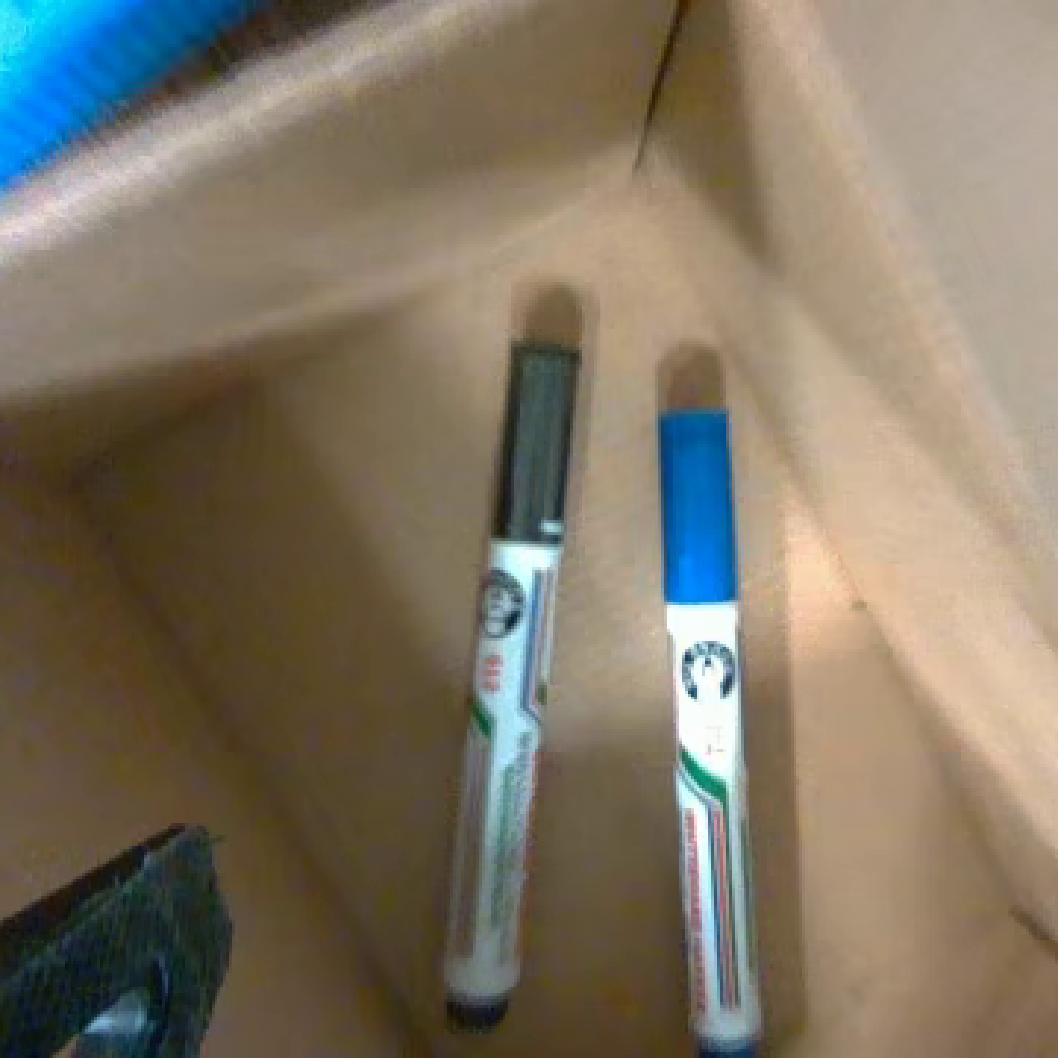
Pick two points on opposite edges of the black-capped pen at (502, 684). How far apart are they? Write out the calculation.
True size ≈ 1.5 cm
Edge pixels: (472, 681), (546, 689)
Size in the image = √((546 - 472)² + (689 - 681)²) = 74 px
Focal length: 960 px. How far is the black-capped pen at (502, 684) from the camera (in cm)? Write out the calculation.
Depth = focal length × true size / size in the image = 960 × 1.5 / 74 = 19.5 cm
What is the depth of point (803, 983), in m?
0.213
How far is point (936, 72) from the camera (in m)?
0.201
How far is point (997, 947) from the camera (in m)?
0.208
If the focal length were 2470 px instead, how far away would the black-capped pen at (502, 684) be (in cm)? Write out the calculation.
Depth = focal length × true size / size in the image = 2470 × 1.5 / 74 = 50.1 cm
